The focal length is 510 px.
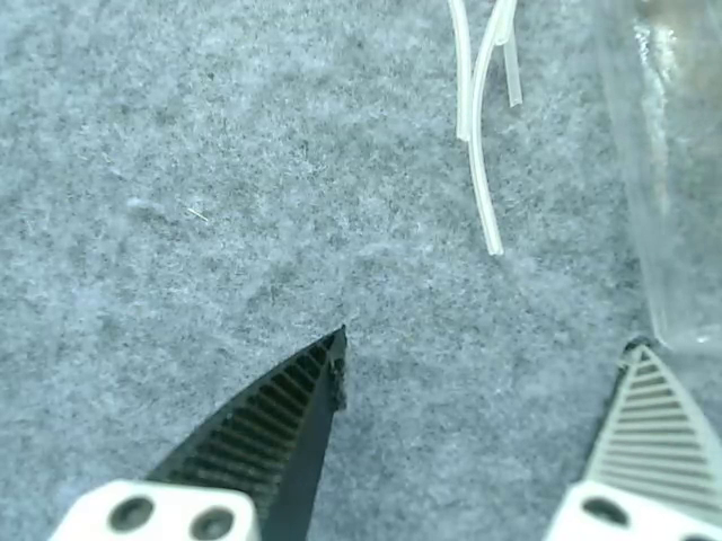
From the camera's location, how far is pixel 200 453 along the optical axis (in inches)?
3.46

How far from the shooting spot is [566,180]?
0.432 ft

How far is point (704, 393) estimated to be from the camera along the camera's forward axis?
12.6 centimetres

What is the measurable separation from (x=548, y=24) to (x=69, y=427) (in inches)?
6.67

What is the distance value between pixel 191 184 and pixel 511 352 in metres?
0.098

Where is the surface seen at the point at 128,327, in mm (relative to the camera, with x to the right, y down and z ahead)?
(-64, 16, 142)

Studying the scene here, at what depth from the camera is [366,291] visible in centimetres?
13.6

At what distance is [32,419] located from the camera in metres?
0.143

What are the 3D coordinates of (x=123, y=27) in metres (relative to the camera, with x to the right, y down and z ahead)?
(-0.068, -0.070, 0.147)

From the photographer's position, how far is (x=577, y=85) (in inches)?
5.23

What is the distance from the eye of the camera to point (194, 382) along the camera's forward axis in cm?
13.9

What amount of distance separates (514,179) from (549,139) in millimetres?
14

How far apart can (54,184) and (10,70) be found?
0.038 metres

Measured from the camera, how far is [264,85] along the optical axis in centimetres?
14.1

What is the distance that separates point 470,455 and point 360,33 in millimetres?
116

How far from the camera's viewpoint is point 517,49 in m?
0.135

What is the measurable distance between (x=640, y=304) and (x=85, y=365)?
148 millimetres

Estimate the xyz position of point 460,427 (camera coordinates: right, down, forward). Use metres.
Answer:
(0.026, 0.041, 0.131)
